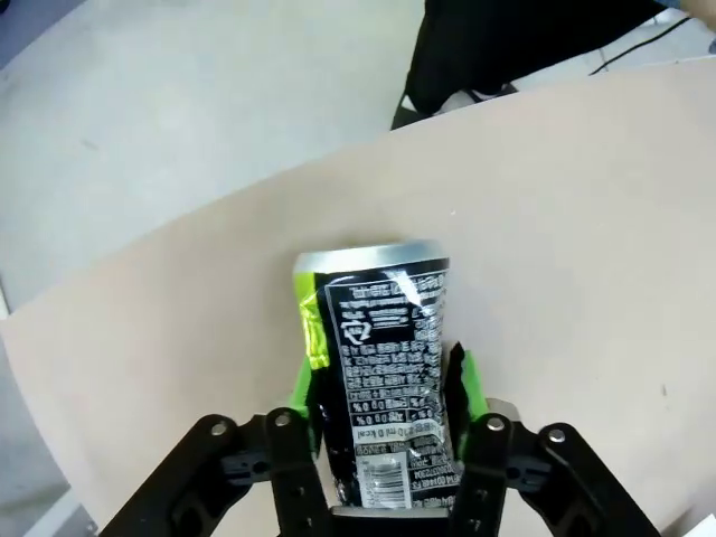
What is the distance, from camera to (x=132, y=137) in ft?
2.956

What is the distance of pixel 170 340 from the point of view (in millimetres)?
156

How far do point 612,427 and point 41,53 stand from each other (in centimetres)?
154.1

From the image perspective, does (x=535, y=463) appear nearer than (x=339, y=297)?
Yes

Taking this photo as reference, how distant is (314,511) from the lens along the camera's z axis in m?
0.075

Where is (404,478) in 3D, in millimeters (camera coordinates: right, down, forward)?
(15, 65, 117)

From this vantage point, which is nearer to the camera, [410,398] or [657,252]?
[410,398]

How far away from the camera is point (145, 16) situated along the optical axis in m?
0.868

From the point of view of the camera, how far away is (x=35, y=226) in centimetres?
91.3

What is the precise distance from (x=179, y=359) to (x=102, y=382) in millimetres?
44

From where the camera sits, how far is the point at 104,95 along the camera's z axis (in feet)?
2.915

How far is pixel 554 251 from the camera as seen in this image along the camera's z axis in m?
0.160

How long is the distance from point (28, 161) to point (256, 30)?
778 mm

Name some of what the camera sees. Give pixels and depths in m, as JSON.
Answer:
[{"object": "silver-grey can", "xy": [386, 369], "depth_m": 0.118}]

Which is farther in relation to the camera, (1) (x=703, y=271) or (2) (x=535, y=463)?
(1) (x=703, y=271)

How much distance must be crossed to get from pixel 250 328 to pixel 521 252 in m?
0.115

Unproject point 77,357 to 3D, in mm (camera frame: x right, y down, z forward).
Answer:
(-130, 39, 155)

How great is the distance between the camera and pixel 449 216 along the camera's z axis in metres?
0.157
